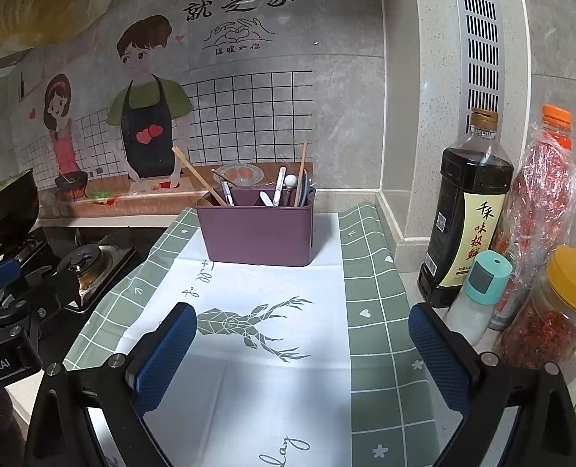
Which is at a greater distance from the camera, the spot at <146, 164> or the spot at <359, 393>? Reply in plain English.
Of the two, the spot at <146, 164> and the spot at <359, 393>, the farther is the spot at <146, 164>.
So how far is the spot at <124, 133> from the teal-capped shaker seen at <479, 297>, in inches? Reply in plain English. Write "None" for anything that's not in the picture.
In the real scene, the spot at <124, 133> and the teal-capped shaker seen at <479, 297> are separated by 30.2 in, point to point.
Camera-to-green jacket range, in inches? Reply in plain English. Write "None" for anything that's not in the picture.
None
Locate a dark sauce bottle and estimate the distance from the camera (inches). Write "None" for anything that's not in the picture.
<464, 221>, 9.5 in
